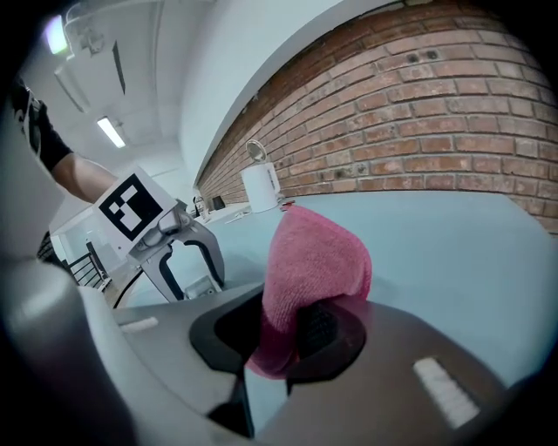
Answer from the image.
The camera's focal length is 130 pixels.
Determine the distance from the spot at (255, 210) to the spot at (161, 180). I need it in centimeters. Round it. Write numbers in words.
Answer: three hundred forty-eight centimetres
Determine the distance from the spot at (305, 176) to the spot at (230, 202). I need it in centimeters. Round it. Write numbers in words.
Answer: one hundred twenty-four centimetres
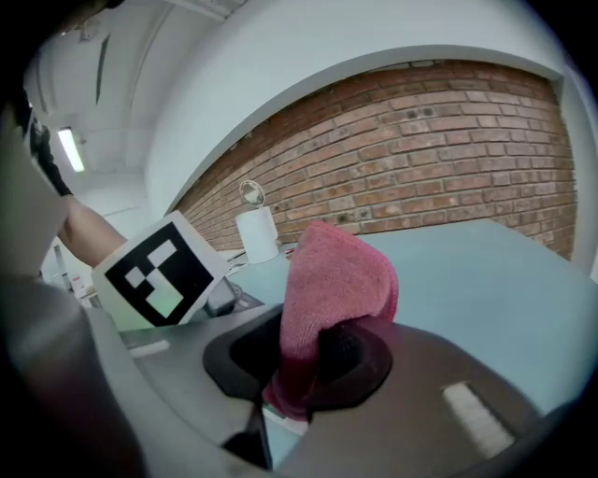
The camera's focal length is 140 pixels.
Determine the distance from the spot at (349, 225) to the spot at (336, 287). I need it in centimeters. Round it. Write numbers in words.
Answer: fifty-three centimetres
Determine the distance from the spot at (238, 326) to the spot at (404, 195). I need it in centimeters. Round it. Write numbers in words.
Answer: sixty centimetres
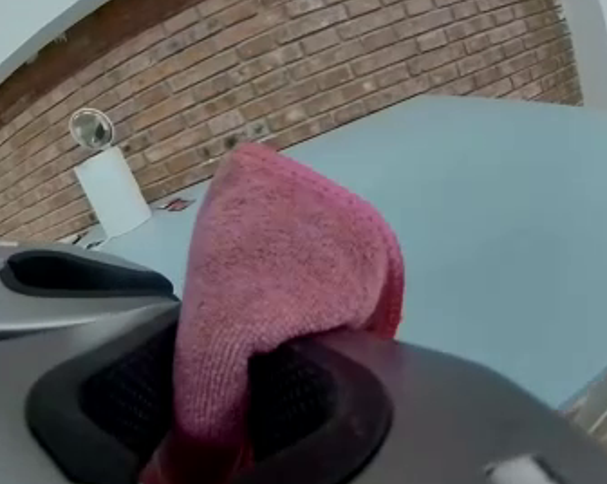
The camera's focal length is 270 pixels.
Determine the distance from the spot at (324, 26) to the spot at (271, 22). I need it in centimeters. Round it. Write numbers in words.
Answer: fifteen centimetres
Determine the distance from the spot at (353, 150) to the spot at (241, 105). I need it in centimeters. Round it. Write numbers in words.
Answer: thirty-seven centimetres
